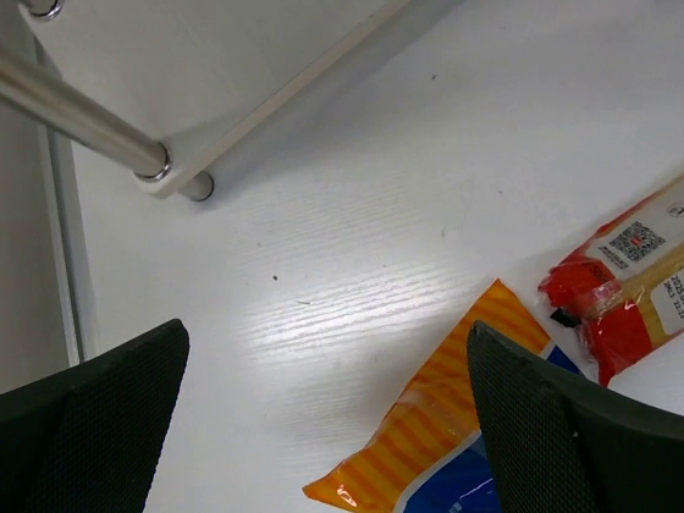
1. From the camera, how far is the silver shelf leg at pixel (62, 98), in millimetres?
233
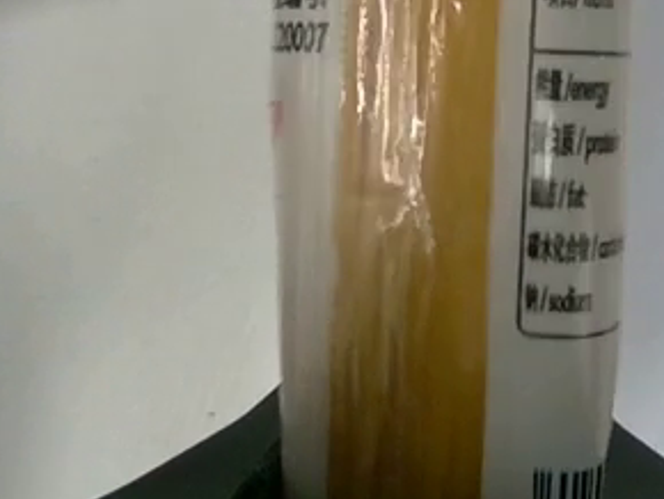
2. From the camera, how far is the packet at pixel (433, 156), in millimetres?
72
